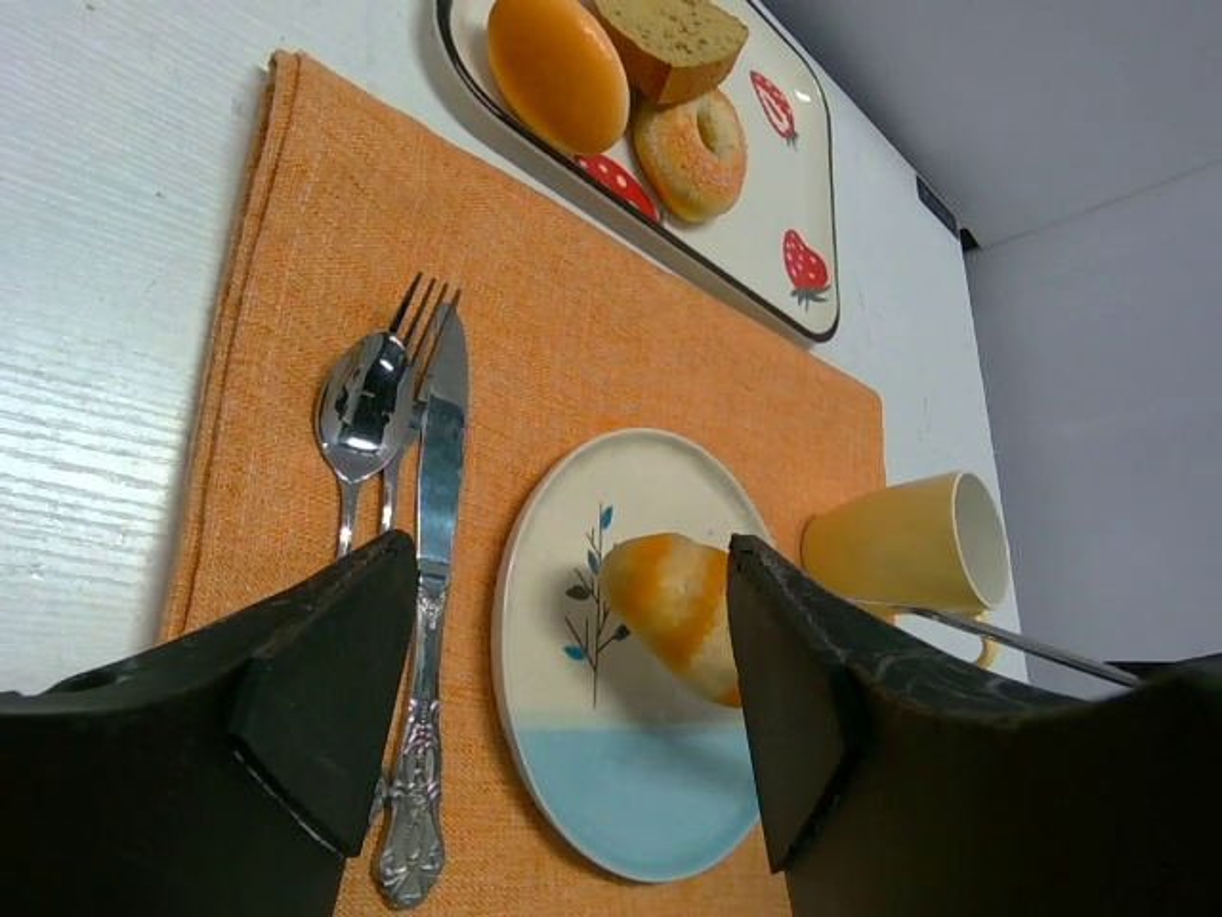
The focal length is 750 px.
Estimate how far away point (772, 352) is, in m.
0.485
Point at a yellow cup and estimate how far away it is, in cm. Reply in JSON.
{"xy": [919, 543], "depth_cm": 41.6}
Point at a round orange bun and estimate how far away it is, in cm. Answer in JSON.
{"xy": [558, 67], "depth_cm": 35.6}
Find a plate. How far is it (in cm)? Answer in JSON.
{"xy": [631, 763], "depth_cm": 33.2}
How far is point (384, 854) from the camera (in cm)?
25.1
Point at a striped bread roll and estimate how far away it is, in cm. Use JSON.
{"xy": [663, 581], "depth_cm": 29.6}
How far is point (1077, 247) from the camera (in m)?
0.845
